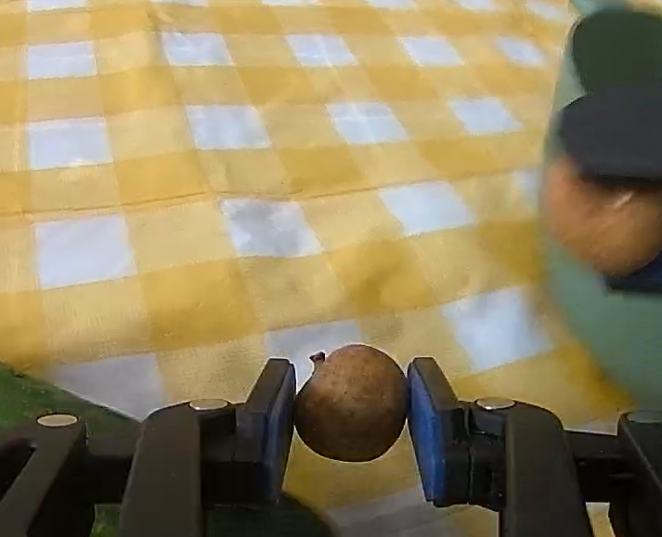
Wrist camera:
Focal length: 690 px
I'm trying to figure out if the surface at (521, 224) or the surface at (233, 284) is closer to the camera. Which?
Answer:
The surface at (233, 284)
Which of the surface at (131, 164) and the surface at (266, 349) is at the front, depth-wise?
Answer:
The surface at (266, 349)
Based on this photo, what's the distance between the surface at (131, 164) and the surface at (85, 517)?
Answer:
0.172 m
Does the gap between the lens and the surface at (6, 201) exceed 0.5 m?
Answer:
Nope
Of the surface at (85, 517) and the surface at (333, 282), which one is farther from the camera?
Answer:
The surface at (333, 282)
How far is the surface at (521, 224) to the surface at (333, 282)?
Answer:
0.086 m
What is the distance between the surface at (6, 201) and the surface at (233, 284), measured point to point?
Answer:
0.083 m
